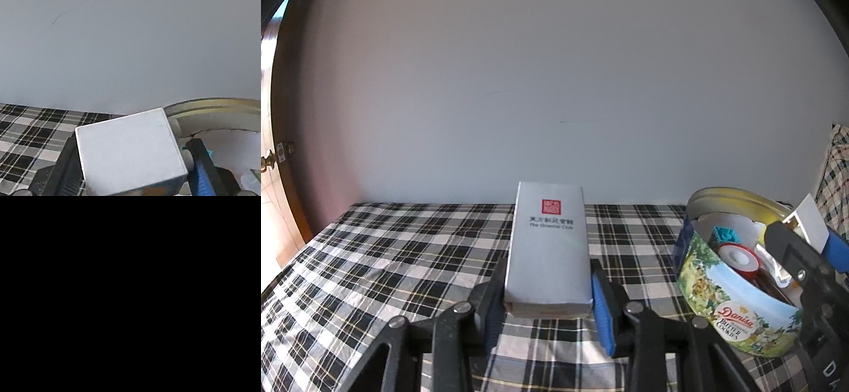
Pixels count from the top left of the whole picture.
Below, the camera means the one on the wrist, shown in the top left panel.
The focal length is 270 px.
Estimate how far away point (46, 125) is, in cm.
36.9
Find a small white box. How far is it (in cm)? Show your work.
Position in the image: (129, 153)
Edges: (83, 172), (179, 149)
Size in pixels = √((179 - 83)² + (172 - 149)²) = 99 px
Physical size ≈ 3.6 cm
Distance = focal length × physical size / size in pixels = 270 × 3.6 / 99 = 9.8 cm
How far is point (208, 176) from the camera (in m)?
0.083
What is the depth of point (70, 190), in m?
0.089
